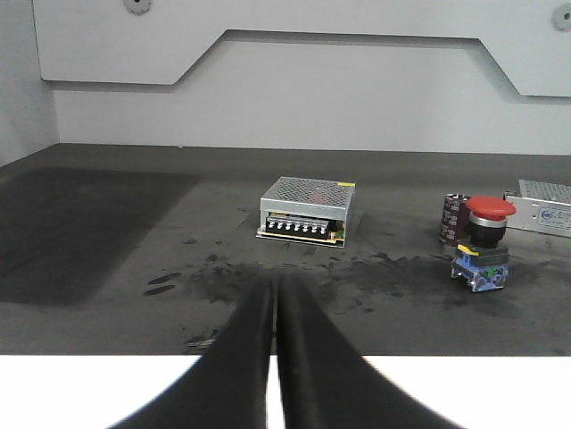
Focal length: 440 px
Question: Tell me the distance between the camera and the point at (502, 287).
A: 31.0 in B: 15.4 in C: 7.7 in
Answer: B

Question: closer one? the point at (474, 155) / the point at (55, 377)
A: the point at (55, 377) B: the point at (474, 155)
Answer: A

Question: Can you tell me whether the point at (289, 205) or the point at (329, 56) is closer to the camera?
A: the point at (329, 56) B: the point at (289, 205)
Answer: B

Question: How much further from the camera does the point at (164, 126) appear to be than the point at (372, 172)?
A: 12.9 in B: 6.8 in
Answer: B

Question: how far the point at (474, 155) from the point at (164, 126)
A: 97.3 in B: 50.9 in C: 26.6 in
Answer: C

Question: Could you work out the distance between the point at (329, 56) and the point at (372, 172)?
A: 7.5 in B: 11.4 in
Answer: B

